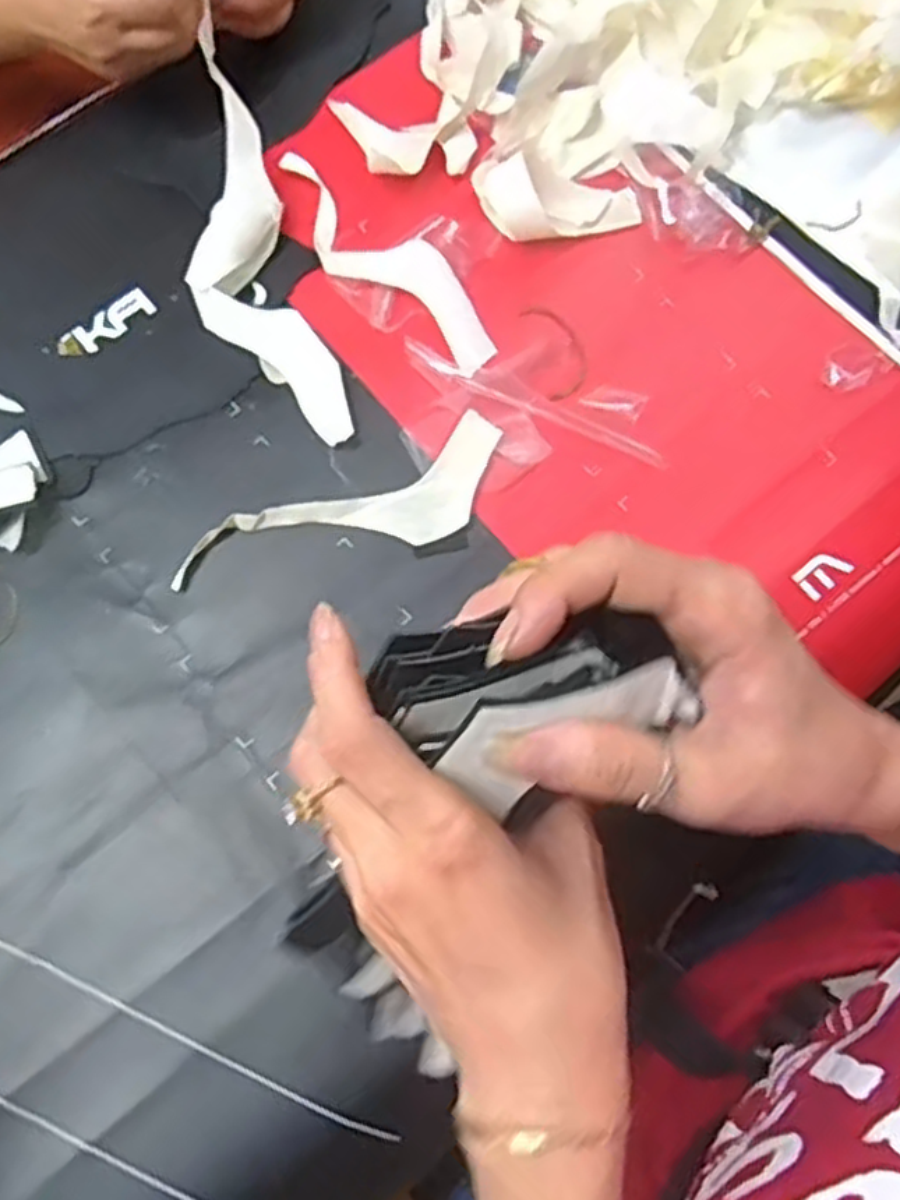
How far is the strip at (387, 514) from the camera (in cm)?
45.8
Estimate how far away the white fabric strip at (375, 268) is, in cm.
49.7
